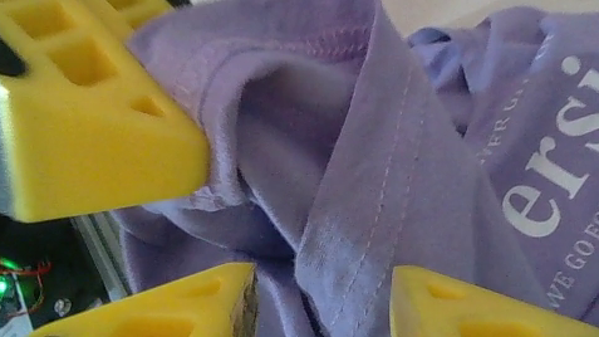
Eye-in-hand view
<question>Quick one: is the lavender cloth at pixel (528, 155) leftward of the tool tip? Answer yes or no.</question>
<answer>No</answer>
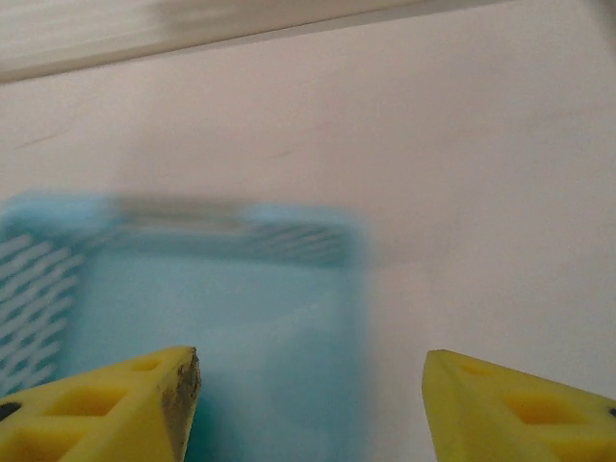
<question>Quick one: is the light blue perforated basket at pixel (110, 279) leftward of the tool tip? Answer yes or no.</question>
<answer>Yes</answer>
